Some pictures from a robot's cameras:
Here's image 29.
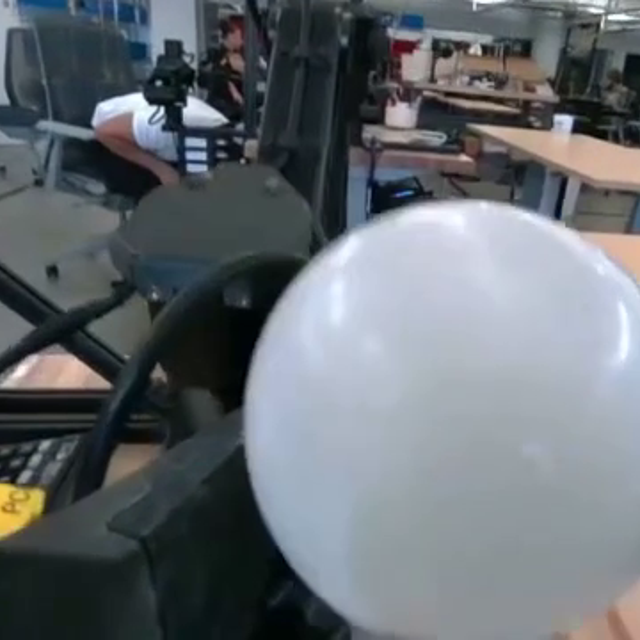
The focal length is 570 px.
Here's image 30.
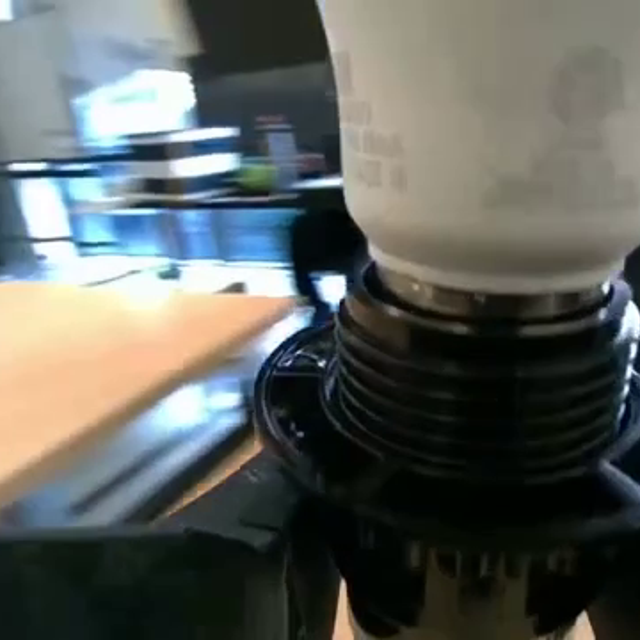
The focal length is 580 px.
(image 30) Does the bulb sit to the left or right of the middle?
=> right
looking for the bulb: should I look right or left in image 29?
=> right
